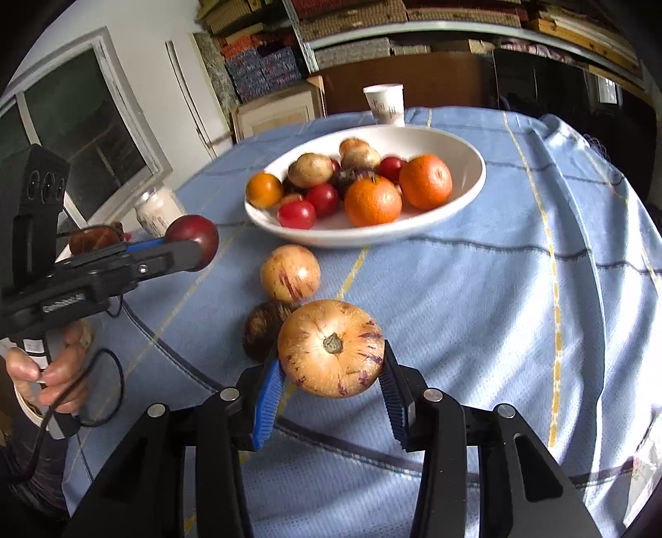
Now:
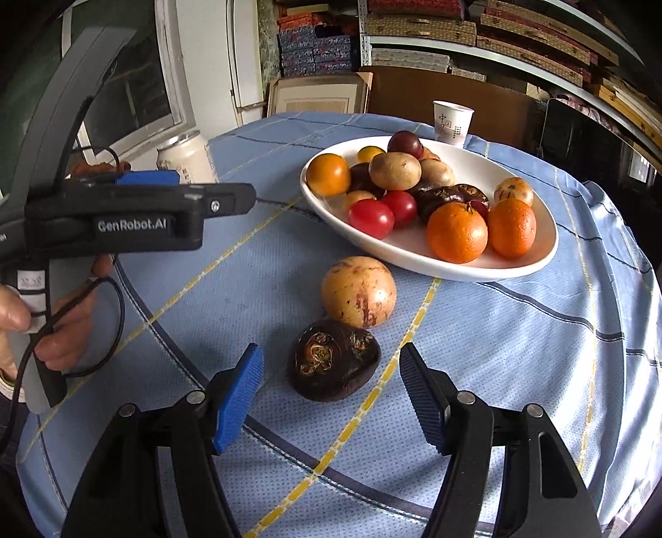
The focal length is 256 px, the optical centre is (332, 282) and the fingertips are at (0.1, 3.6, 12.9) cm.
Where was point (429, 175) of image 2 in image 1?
[352, 161]
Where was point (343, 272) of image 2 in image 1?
[268, 261]
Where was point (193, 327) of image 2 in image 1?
[183, 334]
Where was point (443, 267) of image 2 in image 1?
[359, 235]
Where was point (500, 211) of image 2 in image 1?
[408, 171]
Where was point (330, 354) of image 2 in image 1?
[264, 323]
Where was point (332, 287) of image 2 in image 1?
[264, 275]
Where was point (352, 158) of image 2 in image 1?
[286, 169]
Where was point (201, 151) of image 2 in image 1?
[168, 199]
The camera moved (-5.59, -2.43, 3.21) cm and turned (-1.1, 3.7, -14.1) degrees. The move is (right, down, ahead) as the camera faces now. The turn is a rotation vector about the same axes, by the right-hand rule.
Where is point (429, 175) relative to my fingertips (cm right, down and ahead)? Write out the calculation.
Match in image 1: (352, 161)
Lens distortion: too large to triangulate
Estimated depth ≈ 21.8 cm
Right of the camera ≈ 9.3 cm
Down from the camera ≈ -10.3 cm
Offset = (right, down, depth) − fingertips = (9.3, -10.3, 21.8) − (0.1, 3.6, 12.9) = (9.2, -13.9, 8.9) cm
Would closing now pinch that exact spot? no
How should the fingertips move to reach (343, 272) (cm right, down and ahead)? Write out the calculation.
Match in image 1: (268, 261)
Lens distortion: small
Corrected for the turn = (268, 261) rotated by (1.1, -3.7, 14.1) degrees = (258, 238)
Shift in x = 258 − 343 = -85 px
Pixels from centre = 258 − 332 = -74 px
Depth = (focal length × move right − pixels from centre × move ahead) ÷ shift = (256 × (-5.59) − (-74) × 3.21) ÷ (-85) = (-1431.04 − (-237.54)) ÷ (-85) = -1193.5 ÷ (-85) = 14.0 cm
Right of the camera = (x − centre x) × depth ÷ focal length = (343 − 332) × 14.0 ÷ 256 = 0.6 cm
Down from the camera = (y − centre y) × depth ÷ focal length = (272 − 282) × 14.0 ÷ 256 = -0.5 cm
Offset = (right, down, depth) − fingertips = (0.6, -0.5, 14.0) − (0.1, 3.6, 12.9) = (0.5, -4.1, 1.1) cm
Would closing now pinch that exact spot? no
